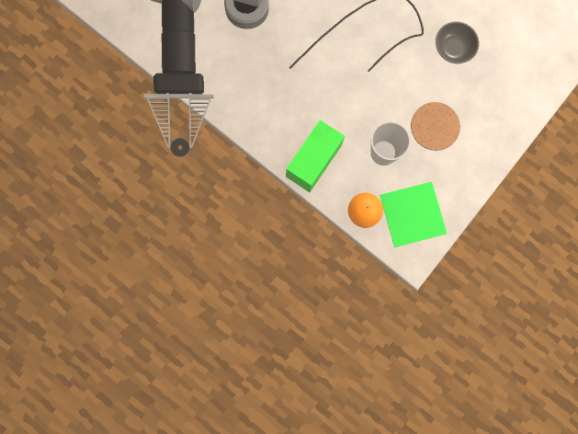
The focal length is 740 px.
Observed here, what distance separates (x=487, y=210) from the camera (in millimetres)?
2241

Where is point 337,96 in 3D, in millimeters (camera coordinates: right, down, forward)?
(91, -227, 1388)

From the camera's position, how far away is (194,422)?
7.044 ft

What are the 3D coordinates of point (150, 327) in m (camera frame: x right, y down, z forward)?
(-0.402, 0.321, 2.183)

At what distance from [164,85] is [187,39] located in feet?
0.254

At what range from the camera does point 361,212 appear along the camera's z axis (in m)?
1.301

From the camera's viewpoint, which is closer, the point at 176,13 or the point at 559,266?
the point at 176,13

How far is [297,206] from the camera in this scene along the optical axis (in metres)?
2.237

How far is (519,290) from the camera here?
7.244ft

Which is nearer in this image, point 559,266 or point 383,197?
point 383,197

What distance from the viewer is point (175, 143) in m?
1.144

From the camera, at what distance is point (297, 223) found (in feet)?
7.316

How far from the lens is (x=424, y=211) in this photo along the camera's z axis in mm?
1356

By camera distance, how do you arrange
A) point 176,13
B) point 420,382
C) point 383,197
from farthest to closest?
point 420,382, point 383,197, point 176,13

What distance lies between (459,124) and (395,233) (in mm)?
240

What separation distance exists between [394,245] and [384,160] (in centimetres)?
16.2

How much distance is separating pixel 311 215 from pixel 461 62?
94.2 cm

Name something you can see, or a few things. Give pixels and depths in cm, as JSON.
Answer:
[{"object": "cup", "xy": [389, 142], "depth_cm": 137.2}, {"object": "coaster", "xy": [435, 126], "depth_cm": 137.8}, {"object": "tile", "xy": [413, 214], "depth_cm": 135.5}]
